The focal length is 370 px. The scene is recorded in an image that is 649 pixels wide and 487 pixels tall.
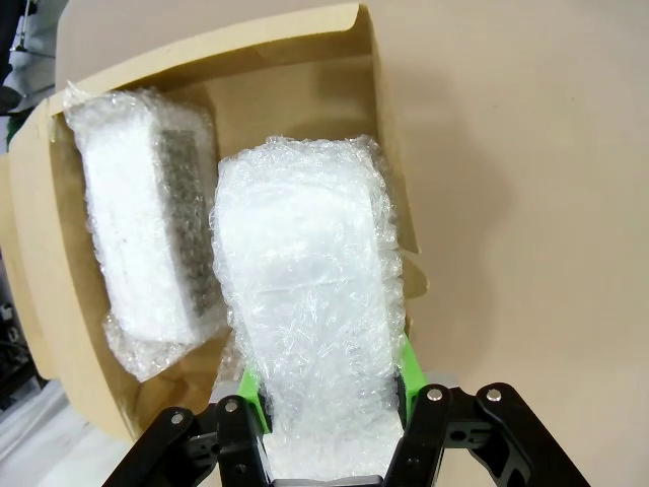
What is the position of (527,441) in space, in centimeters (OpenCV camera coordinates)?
(5.3, 5.1, 7.8)

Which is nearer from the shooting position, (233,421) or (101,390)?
(233,421)

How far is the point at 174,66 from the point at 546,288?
0.848 feet

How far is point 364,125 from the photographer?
0.218 metres

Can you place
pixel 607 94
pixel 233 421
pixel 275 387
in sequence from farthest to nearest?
pixel 607 94
pixel 275 387
pixel 233 421

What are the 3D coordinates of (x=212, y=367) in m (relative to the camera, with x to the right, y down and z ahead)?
(-0.094, 0.097, 0.282)

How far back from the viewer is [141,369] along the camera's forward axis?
0.616ft

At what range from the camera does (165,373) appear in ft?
0.880

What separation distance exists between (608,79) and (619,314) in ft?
0.565

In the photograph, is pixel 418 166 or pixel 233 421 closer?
pixel 233 421

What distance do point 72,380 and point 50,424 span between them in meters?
1.380

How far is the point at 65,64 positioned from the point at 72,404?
0.307 meters

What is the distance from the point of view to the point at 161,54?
0.451ft

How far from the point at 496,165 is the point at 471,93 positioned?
48mm

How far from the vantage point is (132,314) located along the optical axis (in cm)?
18.5

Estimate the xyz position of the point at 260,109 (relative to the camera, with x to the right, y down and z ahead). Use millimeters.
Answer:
(-43, -91, 224)

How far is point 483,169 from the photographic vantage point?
21.3cm

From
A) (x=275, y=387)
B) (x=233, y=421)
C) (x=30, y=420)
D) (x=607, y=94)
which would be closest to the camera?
(x=233, y=421)

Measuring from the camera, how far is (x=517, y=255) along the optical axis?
222 millimetres

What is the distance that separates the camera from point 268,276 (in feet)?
0.352

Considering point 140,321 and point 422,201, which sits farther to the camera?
point 422,201

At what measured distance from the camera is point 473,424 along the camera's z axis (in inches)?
3.76

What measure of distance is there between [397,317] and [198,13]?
0.793 ft
